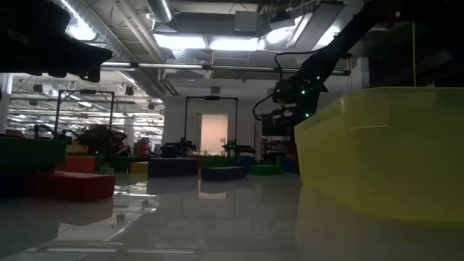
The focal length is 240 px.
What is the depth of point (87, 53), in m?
0.358
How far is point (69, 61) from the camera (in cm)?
35.3
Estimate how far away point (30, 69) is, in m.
0.365
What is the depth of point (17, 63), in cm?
30.1
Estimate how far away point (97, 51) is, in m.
0.361
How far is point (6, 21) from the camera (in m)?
0.281
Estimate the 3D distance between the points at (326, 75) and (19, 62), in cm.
62.8
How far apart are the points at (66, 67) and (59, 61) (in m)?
0.011
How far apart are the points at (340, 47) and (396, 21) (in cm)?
12.7
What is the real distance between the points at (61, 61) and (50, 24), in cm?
7.6
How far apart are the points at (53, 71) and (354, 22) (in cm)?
62.8
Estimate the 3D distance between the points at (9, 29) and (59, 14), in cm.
11.4
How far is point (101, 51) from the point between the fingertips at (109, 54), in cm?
1.1
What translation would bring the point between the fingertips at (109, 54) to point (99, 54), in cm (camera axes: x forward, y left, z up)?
-0.6, 1.1, -0.3
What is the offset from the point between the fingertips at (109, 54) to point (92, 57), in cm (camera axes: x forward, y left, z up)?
-0.8, 2.1, -0.8
